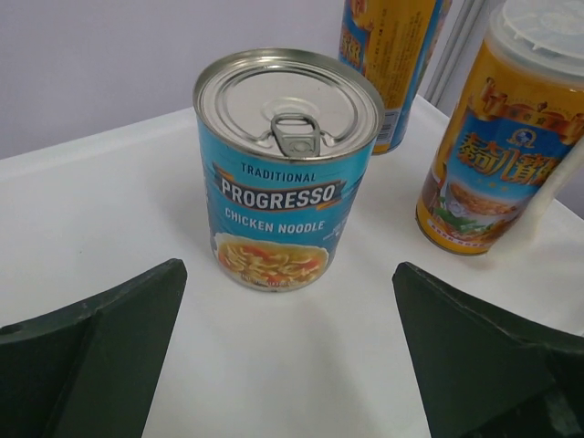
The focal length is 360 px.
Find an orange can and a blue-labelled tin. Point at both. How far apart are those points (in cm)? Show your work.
Orange can: at (517, 119), depth ~ 15.8 cm
Blue-labelled tin: at (290, 119), depth ~ 15.4 cm
Difference across the image ~ 10.2 cm
Depth difference = 15.8 - 15.4 = 0.4 cm
Distance = sqrt(difference across the image**2 + depth difference**2) = sqrt(10.2**2 + 0.4**2) = 10.2 cm
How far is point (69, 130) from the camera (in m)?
0.397
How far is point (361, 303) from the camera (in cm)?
21.1
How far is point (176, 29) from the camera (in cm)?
39.0
